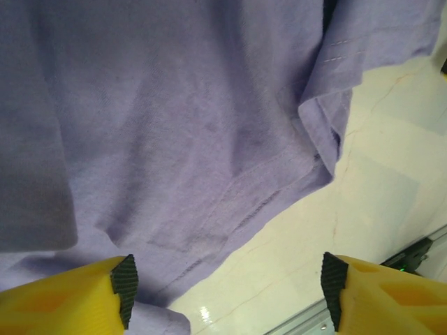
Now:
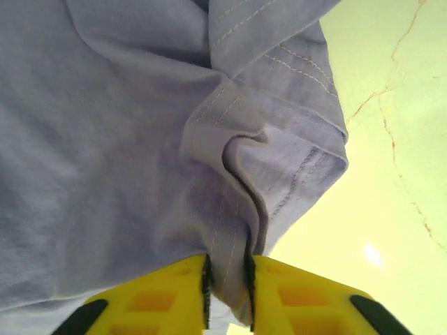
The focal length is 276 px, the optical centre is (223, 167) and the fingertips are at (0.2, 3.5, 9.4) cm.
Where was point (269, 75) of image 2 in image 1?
[331, 101]
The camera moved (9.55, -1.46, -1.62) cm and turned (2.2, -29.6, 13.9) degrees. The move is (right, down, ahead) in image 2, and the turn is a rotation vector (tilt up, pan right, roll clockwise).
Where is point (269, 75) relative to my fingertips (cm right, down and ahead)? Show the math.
Match in image 1: (331, 101)
Lens distortion: small
With the camera's turn undone = (331, 101) rotated by (-2.2, 29.6, -13.9) degrees = (525, 29)
Disparity in x = 525 - 269 = 256 px
Pixels from centre = 525 - 223 = 302 px
Depth = (focal length · move right - pixels from centre · move ahead) / disparity = (276 · 9.55 - 302 · (-1.62)) / 256 = (2635.8 - (-489.24)) / 256 = 3125.04 / 256 = 12.2 cm
Right of the camera = (x - centre x) · depth / focal length = (269 - 223) · 12.2 / 276 = 2.0 cm
Down from the camera = (y - centre y) · depth / focal length = (75 - 167) · 12.2 / 276 = -4.1 cm
From the fingertips = (right, down, depth) - fingertips = (2.0, -4.1, 12.2) - (0.2, 3.5, 9.4) = (1.8, -7.6, 2.8) cm
If I closed now, would that point be between the fingertips? no
